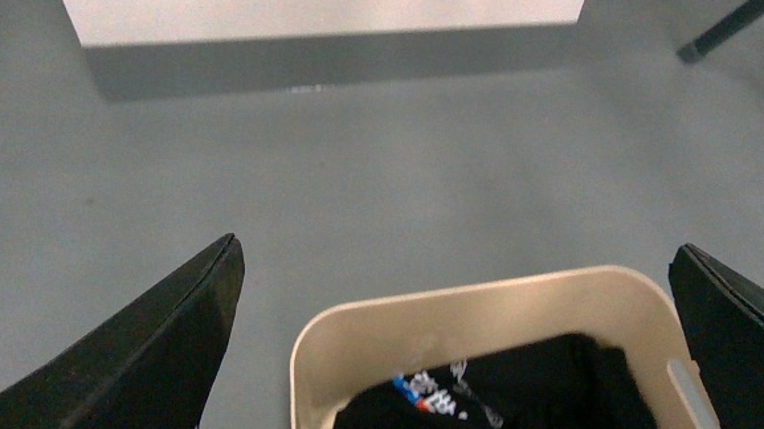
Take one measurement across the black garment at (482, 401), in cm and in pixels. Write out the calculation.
Physical size ~ 30.4 cm
Endpoints: (351, 401), (642, 401)
Size in pixels = 642 - 351 = 291 px
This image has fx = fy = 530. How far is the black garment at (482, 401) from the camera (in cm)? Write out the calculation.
Distance from the camera = focal length * physical size / size in pixels = 530 * 30.4 / 291 = 55.4 cm
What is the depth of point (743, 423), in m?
0.082
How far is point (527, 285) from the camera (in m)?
0.507
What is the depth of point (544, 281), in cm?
50.9
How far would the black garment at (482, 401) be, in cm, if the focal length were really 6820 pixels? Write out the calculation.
Distance from the camera = focal length * physical size / size in pixels = 6820 * 30.4 / 291 = 712.5 cm
